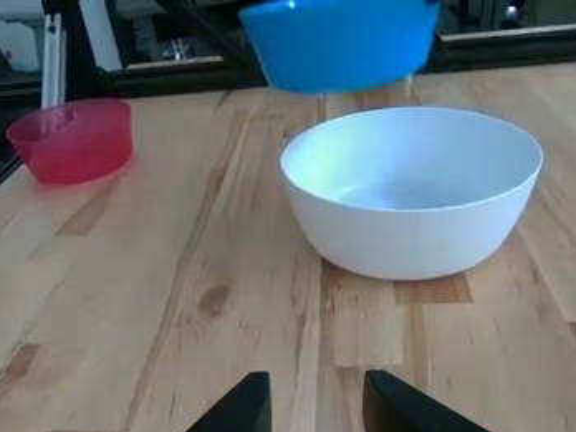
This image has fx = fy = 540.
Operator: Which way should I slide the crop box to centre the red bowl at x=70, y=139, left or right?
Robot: left
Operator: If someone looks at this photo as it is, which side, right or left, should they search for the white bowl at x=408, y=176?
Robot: right
